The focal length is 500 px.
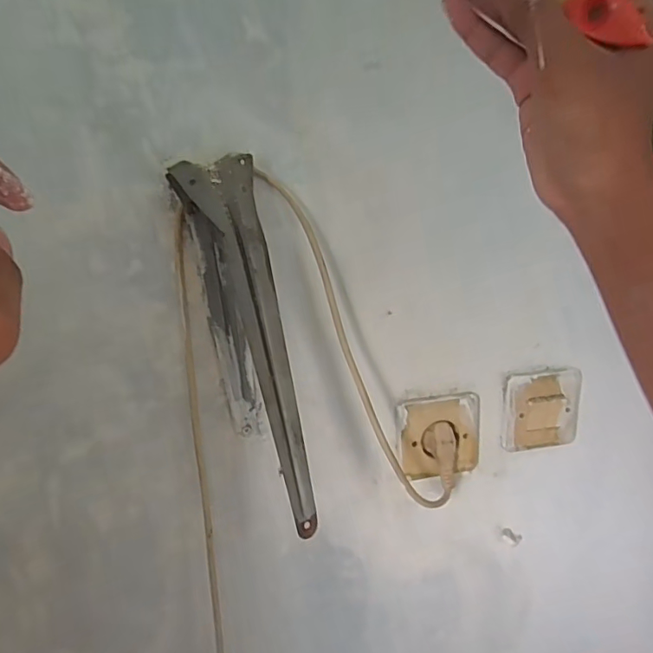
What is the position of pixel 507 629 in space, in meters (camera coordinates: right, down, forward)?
(0.198, 0.331, 0.548)

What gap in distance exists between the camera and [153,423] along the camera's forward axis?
42.4 centimetres

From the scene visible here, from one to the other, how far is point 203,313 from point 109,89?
0.179 meters

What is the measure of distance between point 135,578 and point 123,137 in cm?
37.8

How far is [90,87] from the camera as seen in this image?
363 mm

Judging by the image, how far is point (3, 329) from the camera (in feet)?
0.587

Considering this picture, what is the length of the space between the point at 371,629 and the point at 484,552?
0.140 meters

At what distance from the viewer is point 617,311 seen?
29.5cm

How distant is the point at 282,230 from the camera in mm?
419

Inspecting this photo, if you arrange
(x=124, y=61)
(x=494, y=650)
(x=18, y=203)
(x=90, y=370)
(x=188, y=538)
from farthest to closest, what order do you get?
1. (x=494, y=650)
2. (x=188, y=538)
3. (x=90, y=370)
4. (x=124, y=61)
5. (x=18, y=203)

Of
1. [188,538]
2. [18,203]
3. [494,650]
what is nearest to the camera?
[18,203]

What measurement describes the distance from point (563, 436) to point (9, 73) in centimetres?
56.5

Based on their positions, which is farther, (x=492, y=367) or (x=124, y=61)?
(x=492, y=367)

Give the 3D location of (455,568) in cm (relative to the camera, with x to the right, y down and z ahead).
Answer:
(13.2, 24.7, 51.1)

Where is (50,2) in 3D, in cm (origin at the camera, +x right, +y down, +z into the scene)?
(-19.0, -22.3, 34.5)

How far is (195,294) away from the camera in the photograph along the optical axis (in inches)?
16.14

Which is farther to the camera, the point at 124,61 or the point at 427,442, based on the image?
the point at 427,442

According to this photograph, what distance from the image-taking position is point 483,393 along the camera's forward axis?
0.488 m

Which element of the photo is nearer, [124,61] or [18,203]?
[18,203]

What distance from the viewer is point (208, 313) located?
41.5 cm

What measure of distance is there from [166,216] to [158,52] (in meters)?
0.118

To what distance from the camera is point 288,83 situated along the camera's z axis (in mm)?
397

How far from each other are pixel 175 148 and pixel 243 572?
377 mm
